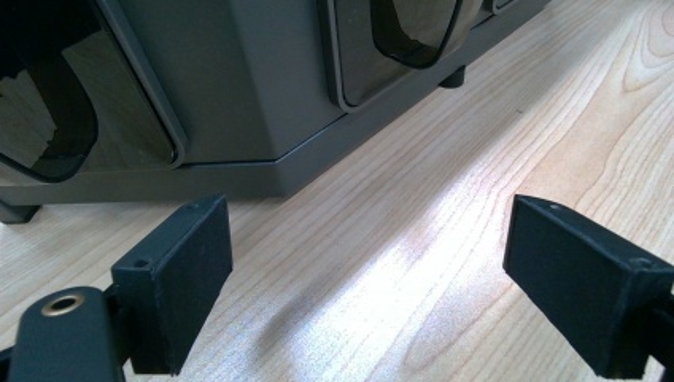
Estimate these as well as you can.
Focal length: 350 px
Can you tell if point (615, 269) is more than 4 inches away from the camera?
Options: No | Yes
No
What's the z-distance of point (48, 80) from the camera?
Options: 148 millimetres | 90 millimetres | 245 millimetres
148 millimetres
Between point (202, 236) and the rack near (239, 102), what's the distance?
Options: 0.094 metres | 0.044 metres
0.094 metres
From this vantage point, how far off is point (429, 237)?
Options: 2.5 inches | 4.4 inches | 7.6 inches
7.6 inches
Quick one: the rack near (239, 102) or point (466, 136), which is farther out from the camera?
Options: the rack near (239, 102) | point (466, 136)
point (466, 136)
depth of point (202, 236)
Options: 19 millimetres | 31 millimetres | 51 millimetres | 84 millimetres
84 millimetres
